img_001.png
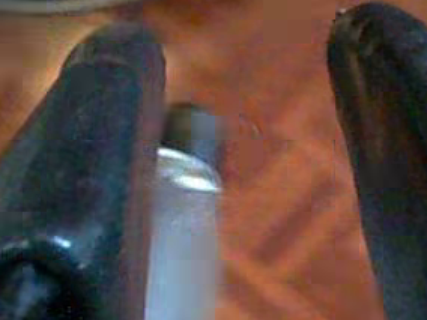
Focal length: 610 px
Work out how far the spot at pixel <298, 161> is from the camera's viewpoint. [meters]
0.664
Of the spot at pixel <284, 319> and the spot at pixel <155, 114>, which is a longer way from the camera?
spot at pixel <284, 319>
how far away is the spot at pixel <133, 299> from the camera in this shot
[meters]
0.068
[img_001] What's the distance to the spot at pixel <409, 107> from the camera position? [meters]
0.067
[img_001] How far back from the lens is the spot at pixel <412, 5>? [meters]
0.662
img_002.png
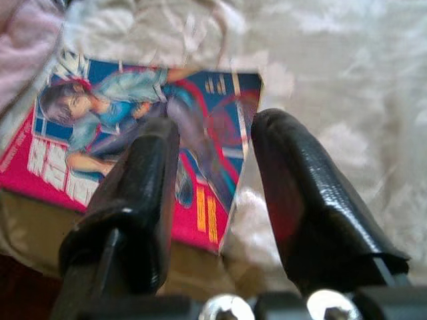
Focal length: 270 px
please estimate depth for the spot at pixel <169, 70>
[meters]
0.246
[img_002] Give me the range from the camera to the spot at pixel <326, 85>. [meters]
0.242
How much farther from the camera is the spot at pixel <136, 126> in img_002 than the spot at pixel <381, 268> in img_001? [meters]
0.148
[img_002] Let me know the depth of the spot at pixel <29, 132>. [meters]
0.236
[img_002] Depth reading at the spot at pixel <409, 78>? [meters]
0.237
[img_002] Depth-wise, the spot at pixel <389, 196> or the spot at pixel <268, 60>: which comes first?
spot at pixel <389, 196>
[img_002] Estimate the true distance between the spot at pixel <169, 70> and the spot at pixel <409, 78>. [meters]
0.214
